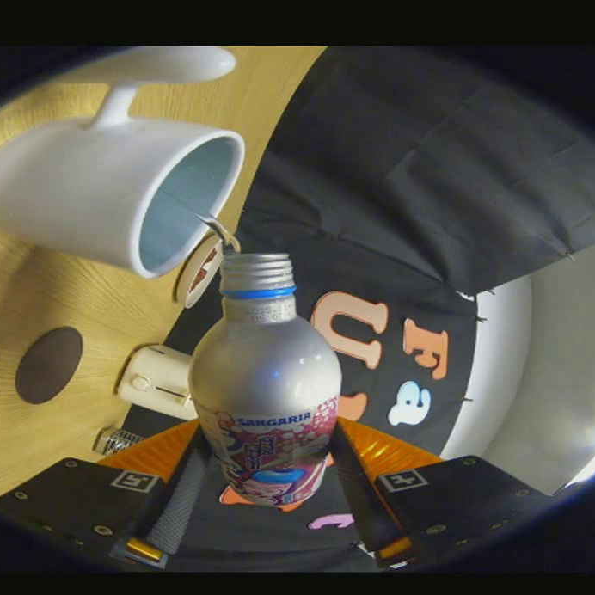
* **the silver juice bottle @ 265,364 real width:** 2.4 in
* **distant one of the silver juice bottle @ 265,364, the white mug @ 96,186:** The silver juice bottle
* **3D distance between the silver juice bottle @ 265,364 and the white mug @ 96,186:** 3.4 in
